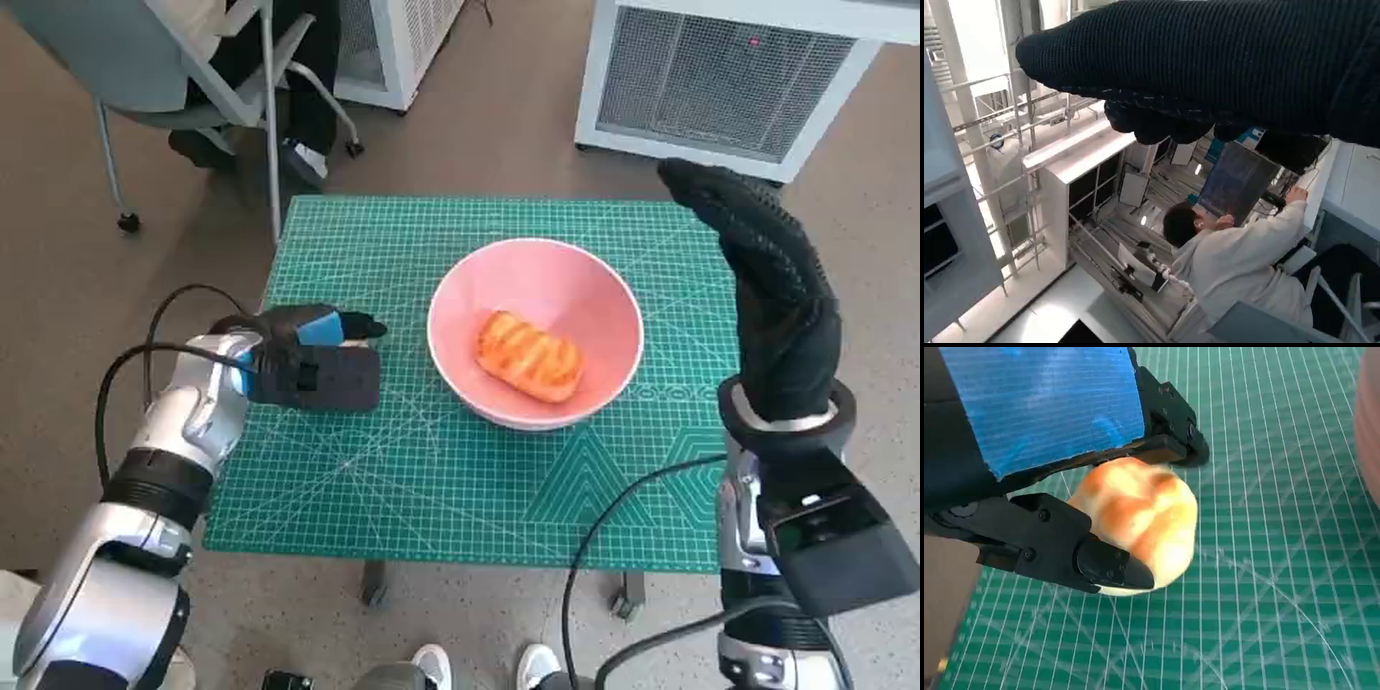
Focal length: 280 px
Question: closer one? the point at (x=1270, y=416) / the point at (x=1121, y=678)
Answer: The point at (x=1121, y=678).

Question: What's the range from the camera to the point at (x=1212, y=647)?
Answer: 136 millimetres.

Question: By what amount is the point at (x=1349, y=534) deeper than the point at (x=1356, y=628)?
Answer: 21 millimetres.

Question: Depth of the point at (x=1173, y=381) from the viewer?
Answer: 237 millimetres.

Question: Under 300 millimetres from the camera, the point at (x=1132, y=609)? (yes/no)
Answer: Yes.

